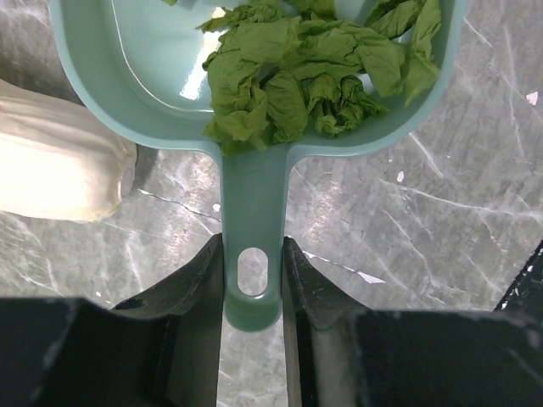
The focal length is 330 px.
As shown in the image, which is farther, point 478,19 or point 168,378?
point 478,19

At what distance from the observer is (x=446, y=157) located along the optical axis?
0.816ft

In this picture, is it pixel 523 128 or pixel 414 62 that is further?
pixel 523 128

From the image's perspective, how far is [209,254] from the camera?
12.0 cm

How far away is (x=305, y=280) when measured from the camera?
3.78 inches

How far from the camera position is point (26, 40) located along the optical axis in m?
0.222

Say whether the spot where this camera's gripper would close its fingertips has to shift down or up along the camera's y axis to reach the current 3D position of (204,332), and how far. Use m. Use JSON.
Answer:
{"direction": "down", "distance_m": 0.017}

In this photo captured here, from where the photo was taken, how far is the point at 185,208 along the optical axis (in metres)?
0.258

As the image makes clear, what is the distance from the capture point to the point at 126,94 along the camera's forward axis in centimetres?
13.7

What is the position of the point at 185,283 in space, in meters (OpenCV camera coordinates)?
(-0.024, 0.022, 0.093)

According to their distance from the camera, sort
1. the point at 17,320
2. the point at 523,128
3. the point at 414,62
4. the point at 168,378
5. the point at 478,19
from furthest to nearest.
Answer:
the point at 523,128
the point at 478,19
the point at 414,62
the point at 168,378
the point at 17,320

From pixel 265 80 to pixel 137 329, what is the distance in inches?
4.06

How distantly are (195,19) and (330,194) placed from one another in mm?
159

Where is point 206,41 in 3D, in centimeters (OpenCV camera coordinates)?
(-2.7, -6.8, 13.7)

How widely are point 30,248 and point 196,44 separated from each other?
231 millimetres

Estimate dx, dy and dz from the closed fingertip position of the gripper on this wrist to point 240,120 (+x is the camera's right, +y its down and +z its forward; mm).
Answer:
(-5, -48, -30)

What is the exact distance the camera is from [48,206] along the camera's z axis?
190mm

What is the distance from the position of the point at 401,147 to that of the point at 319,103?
5.50 inches

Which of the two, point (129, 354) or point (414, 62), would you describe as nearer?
point (129, 354)

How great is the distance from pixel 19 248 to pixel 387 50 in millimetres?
300

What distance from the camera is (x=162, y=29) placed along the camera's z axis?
136mm

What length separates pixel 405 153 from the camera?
247mm

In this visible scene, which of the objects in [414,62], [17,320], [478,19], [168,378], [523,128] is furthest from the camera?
[523,128]

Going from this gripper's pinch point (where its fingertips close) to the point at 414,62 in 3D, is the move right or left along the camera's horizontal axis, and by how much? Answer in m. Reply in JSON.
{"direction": "right", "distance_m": 0.058}

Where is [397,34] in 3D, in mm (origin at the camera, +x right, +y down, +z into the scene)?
(47, -63, 121)

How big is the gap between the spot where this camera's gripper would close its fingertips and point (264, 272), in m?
0.130

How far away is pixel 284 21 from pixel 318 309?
96 mm
